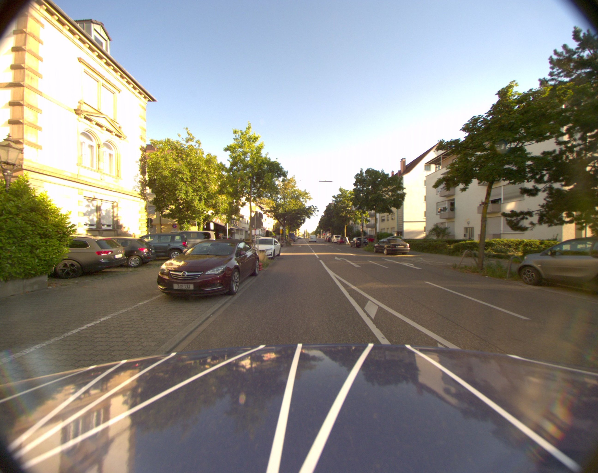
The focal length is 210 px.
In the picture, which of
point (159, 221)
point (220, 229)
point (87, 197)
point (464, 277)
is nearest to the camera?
point (464, 277)

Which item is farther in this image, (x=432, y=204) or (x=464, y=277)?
(x=432, y=204)

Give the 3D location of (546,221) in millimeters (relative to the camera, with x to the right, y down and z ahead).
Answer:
(11765, -812, 10022)

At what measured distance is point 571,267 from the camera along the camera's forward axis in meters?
5.65

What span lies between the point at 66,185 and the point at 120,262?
288 inches

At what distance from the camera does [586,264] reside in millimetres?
5375

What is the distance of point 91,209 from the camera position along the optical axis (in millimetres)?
13047

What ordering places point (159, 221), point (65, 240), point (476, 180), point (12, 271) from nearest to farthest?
point (12, 271)
point (65, 240)
point (476, 180)
point (159, 221)

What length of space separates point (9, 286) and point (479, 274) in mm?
14674

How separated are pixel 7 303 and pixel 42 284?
73 centimetres

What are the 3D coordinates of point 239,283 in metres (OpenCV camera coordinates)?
(-1.77, 1.30, 6.13)

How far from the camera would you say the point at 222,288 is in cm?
499

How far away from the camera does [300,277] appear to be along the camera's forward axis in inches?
331

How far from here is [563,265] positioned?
588 cm

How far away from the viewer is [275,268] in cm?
1104

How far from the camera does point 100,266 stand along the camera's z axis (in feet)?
24.4

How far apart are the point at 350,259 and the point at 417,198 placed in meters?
29.4

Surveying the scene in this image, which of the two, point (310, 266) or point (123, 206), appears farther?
point (123, 206)

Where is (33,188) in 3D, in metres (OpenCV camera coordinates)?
(-12.73, -2.39, 10.03)

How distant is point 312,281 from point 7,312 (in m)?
7.39

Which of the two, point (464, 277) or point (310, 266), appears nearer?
point (464, 277)

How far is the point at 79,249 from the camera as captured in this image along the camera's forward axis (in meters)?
7.34

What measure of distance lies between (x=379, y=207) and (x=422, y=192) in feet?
75.2
